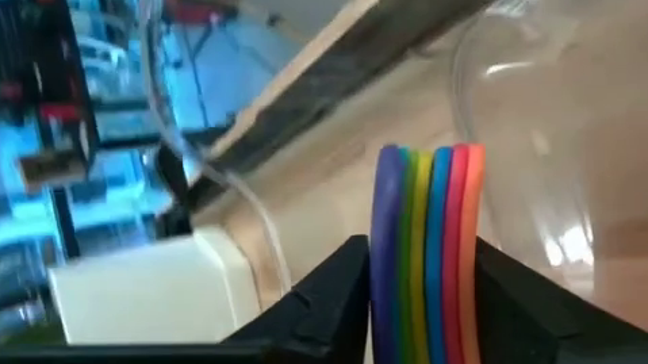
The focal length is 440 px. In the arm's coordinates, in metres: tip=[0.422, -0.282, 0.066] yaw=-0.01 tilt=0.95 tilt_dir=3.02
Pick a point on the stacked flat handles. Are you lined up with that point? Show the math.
Stacked flat handles: at (428, 225)
Where the gripper would land if lowered straight down: (566, 203)
Offset right in the image ≈ 0.016 m, ignoring height (the point only appears left of the landing spot because of the viewpoint)
Offset up in the image ≈ 0.015 m, ignoring height (the point only appears below the landing spot because of the viewpoint)
Image right, in the arm's axes = (cos(yaw), sin(yaw)) = (cos(-0.01), sin(-0.01)) = (1.000, -0.010)
Image up, in the arm's axes = (-sin(yaw), cos(yaw)) = (0.010, 1.000)
Move = offset right × image right + offset up × image up = 0.016 × (1.000, -0.010) + 0.015 × (0.010, 1.000) = (0.016, 0.015) m
New position = tip + move = (0.422, -0.282) + (0.016, 0.015) = (0.438, -0.267) m
Length of the move = √(0.016² + 0.015²) = 0.022 m
Lined up (within 0.02 m)? 0.022 ≥ 0.02, so no
